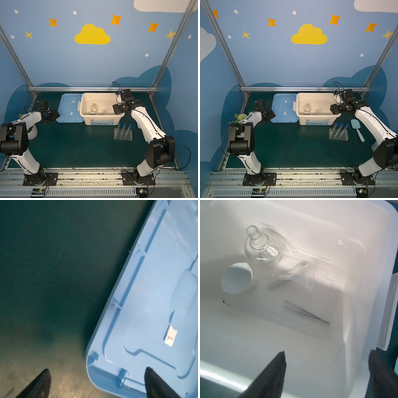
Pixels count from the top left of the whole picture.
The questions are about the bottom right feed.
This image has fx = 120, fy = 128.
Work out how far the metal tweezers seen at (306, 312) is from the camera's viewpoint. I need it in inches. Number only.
11.6
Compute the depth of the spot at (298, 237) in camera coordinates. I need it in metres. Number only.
0.264
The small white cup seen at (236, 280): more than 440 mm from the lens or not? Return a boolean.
False
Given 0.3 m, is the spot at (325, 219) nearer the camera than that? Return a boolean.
True
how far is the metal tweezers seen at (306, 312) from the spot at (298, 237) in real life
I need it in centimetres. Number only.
16.2
